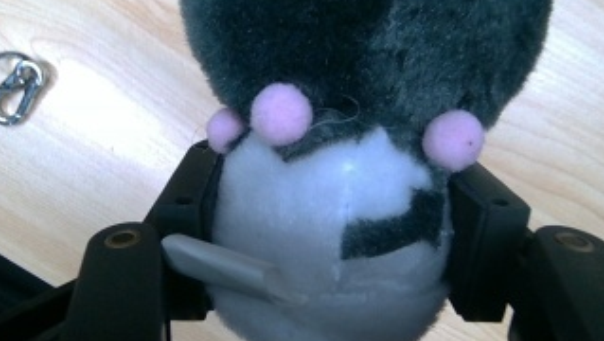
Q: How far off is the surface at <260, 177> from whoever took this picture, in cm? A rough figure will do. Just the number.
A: 8
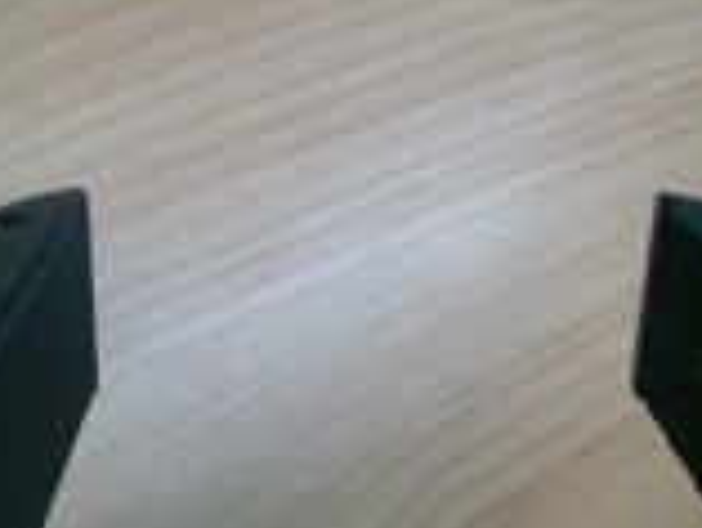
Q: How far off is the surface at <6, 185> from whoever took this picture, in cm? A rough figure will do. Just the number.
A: 15
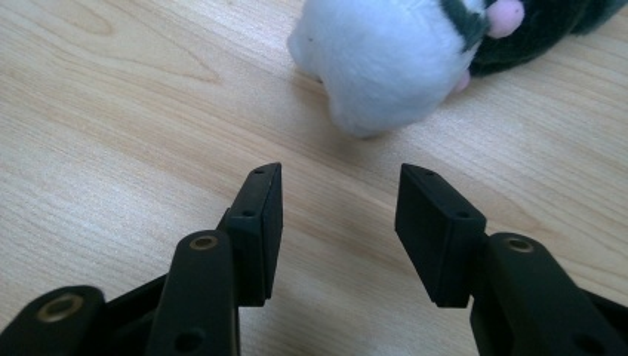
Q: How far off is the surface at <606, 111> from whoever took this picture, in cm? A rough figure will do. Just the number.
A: 13
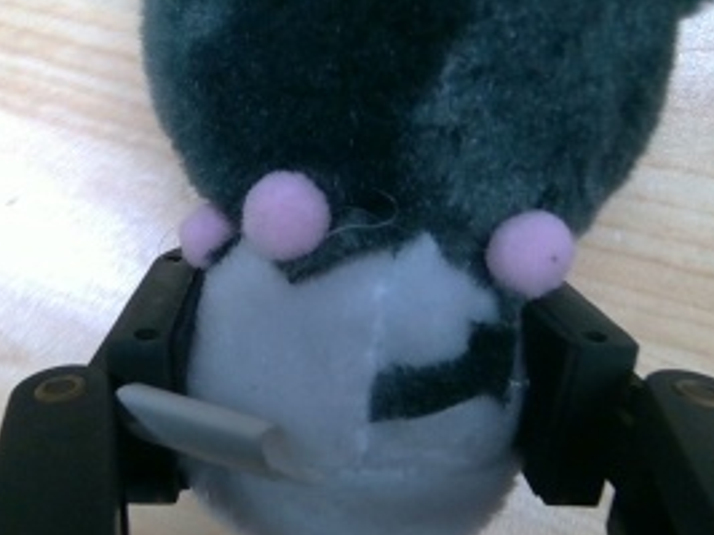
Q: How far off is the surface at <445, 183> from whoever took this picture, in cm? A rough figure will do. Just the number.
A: 7
